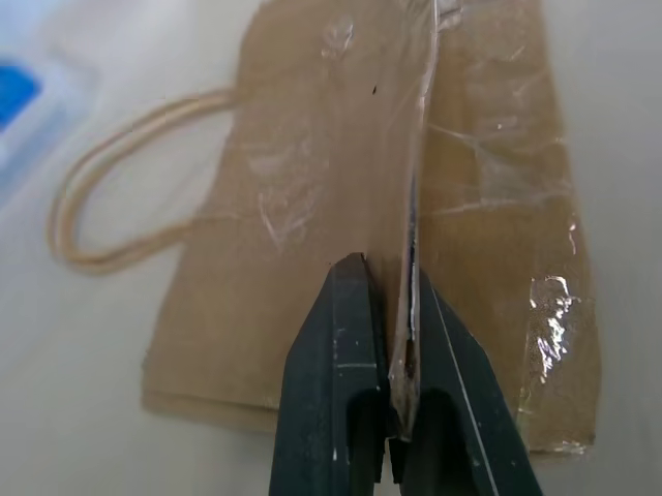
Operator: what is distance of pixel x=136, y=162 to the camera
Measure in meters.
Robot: Roughly 0.172m
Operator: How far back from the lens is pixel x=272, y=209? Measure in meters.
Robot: Roughly 0.130m
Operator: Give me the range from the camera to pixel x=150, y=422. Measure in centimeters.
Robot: Roughly 10.4cm
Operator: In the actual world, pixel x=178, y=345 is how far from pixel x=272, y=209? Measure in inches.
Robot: Roughly 2.0in
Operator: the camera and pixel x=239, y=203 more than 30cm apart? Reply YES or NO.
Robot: NO
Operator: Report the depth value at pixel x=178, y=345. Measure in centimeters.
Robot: Roughly 11.5cm
